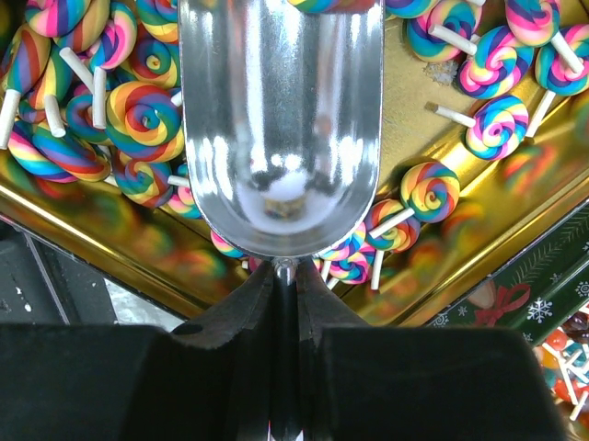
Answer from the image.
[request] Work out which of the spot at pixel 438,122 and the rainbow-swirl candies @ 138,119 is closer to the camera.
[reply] In the depth comparison of the spot at pixel 438,122 and the rainbow-swirl candies @ 138,119, the closer one is the rainbow-swirl candies @ 138,119.
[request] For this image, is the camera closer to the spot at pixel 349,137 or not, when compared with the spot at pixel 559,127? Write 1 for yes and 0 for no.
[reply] 1
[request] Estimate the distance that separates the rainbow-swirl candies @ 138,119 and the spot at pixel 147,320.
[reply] The actual distance between the rainbow-swirl candies @ 138,119 and the spot at pixel 147,320 is close to 12.0 cm.
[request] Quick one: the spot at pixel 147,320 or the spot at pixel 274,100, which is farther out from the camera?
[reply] For the spot at pixel 274,100 versus the spot at pixel 147,320, the deeper object is the spot at pixel 147,320.
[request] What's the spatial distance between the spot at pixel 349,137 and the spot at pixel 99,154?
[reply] Measured point to point, the spot at pixel 349,137 and the spot at pixel 99,154 are 8.9 cm apart.
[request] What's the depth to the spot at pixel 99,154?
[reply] The spot at pixel 99,154 lies at roughly 12.9 cm from the camera.
